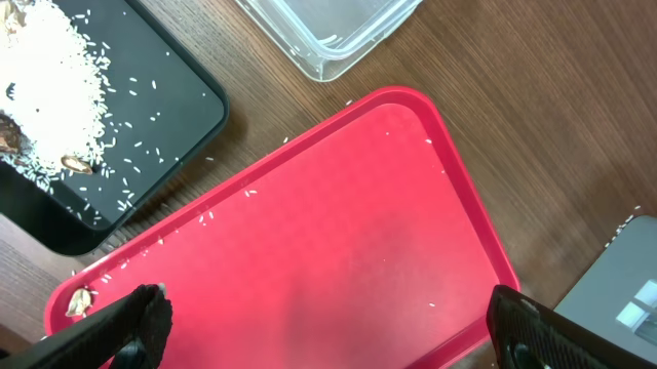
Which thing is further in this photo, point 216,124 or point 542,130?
point 542,130

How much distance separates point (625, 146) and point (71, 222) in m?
0.578

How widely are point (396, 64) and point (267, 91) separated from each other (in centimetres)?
12.7

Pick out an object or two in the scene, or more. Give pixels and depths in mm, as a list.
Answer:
- rice scraps (51, 92): 274 mm

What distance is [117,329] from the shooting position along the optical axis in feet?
0.240

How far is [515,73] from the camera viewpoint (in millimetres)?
343

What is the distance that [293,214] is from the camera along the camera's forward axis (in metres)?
0.326

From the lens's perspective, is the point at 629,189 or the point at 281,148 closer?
the point at 281,148

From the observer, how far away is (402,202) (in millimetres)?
342

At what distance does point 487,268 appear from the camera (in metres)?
0.371

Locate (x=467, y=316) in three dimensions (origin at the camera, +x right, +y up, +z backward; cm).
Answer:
(15.7, -14.9, -37.7)

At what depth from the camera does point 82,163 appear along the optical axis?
0.285 metres

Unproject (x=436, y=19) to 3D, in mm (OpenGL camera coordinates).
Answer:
(104, 161, -321)

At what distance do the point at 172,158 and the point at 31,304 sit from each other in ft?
0.620

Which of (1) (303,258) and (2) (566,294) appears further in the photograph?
(2) (566,294)

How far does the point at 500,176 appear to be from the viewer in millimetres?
359

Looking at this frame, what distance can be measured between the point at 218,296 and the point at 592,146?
43.7cm

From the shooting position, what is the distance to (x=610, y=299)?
0.360 meters
